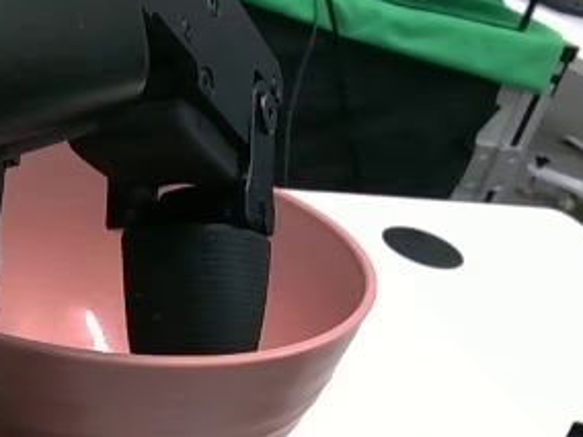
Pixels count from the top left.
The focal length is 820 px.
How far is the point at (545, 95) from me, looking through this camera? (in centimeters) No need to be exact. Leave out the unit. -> 107
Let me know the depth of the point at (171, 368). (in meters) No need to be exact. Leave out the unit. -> 0.12
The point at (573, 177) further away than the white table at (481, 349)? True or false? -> true
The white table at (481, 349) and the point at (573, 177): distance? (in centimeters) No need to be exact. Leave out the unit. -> 290
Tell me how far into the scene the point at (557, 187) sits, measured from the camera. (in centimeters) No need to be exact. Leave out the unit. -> 310
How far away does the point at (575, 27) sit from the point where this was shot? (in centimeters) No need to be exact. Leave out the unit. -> 140
